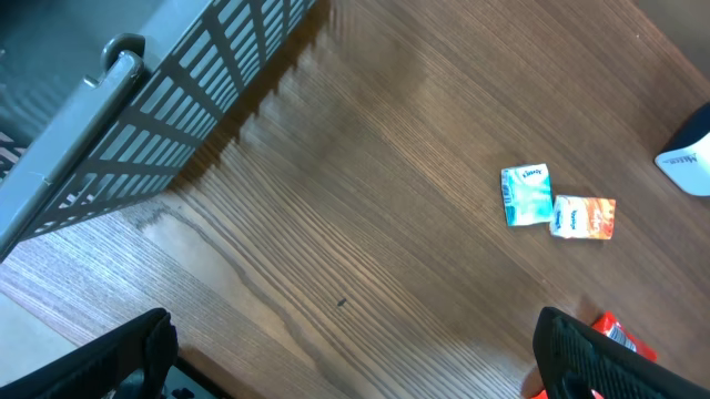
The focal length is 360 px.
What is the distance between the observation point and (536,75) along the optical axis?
46.8 cm

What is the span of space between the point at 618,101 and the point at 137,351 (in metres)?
0.596

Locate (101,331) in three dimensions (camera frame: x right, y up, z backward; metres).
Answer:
(-0.291, -0.150, -0.407)

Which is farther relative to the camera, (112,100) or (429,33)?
(429,33)

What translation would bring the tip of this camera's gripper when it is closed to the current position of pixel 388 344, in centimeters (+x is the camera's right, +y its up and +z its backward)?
(4.2, -14.5, -35.4)

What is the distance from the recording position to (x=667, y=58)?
1.607 ft

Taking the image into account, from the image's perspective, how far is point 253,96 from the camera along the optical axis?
42.4cm

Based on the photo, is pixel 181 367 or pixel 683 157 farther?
pixel 683 157

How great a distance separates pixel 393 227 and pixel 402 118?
0.137 m

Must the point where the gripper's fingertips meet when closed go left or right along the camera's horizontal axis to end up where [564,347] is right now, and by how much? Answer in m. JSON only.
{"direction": "right", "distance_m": 0.048}

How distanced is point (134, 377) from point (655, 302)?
2.065 ft

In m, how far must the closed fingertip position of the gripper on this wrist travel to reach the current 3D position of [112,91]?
0.161

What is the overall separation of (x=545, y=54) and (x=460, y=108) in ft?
0.452

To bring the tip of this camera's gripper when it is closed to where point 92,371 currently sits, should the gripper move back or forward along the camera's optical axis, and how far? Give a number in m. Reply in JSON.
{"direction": "back", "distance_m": 0.028}

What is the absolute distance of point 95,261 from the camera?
40.4 centimetres

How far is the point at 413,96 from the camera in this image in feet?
1.472

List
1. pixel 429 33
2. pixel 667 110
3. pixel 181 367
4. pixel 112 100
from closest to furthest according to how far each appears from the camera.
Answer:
pixel 112 100, pixel 181 367, pixel 429 33, pixel 667 110

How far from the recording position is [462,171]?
1.501ft

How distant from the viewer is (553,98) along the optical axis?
1.547 feet

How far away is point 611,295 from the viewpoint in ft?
1.593

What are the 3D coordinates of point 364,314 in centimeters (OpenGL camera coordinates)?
(1.0, -14.0, -44.4)

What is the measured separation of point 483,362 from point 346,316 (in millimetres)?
191

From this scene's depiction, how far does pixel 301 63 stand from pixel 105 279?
337 millimetres

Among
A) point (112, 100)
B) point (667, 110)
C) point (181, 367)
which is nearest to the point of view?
point (112, 100)

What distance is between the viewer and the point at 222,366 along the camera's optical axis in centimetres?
42.5

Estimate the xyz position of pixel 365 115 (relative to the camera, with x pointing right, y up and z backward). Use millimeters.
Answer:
(12, 104, -442)

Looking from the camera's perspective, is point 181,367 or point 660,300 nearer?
point 181,367
